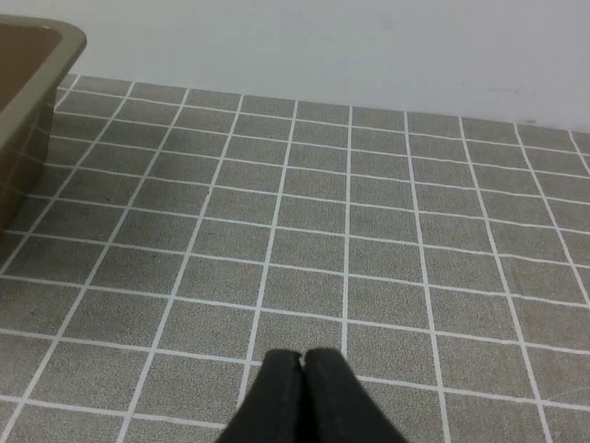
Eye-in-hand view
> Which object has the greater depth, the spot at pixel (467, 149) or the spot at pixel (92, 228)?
The spot at pixel (467, 149).
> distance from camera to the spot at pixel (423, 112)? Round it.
~59 centimetres.
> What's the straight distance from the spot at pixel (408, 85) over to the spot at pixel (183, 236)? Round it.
~27 centimetres.
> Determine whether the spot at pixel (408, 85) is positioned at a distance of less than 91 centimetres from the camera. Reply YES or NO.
YES.
